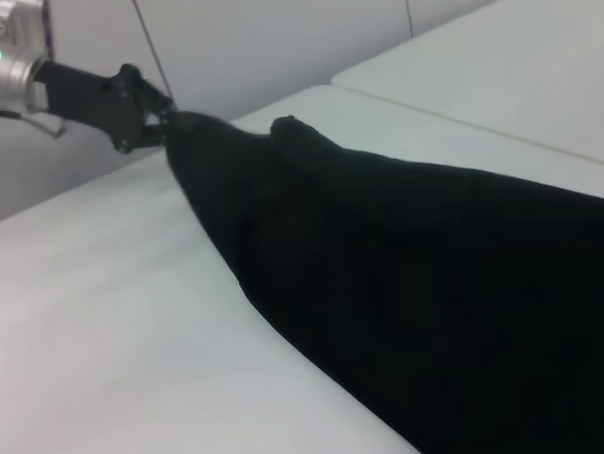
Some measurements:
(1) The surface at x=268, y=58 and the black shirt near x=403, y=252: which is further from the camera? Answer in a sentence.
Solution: Of the surface at x=268, y=58 and the black shirt near x=403, y=252, the one farther from the camera is the surface at x=268, y=58.
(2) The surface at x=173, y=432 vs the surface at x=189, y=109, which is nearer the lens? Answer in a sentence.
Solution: Between the surface at x=173, y=432 and the surface at x=189, y=109, the one more in the foreground is the surface at x=173, y=432.
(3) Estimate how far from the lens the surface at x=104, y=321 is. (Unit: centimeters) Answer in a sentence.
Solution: From the viewpoint of this photo, the surface at x=104, y=321 is 49.9 centimeters away.
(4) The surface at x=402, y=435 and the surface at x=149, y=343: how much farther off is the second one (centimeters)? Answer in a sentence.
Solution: The surface at x=149, y=343 sits deeper in the scene than the surface at x=402, y=435, by 12.8 centimeters.
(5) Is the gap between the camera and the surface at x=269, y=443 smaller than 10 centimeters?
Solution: no
